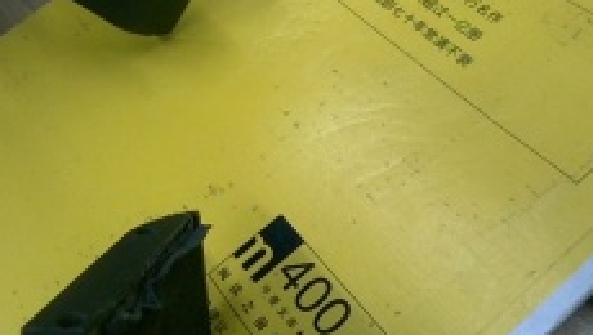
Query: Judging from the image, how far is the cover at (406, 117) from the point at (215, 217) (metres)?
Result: 0.040
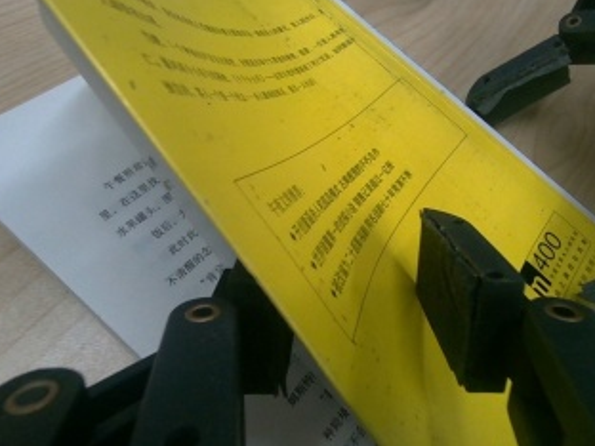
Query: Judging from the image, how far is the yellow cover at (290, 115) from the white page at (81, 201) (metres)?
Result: 0.072
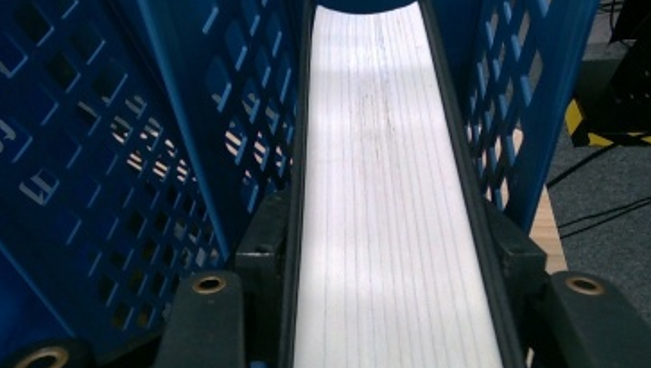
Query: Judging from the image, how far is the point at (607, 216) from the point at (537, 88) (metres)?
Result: 1.081
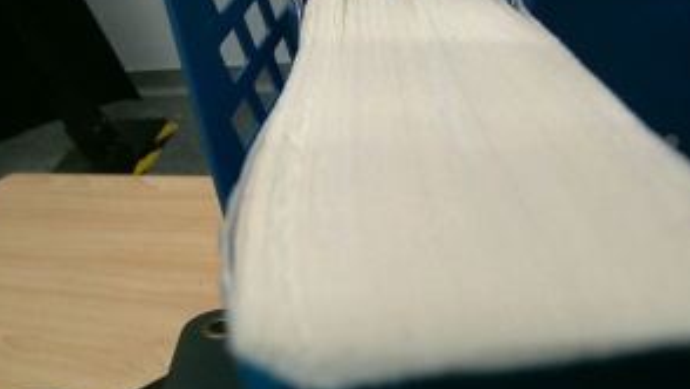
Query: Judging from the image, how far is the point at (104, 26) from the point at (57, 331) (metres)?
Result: 1.488
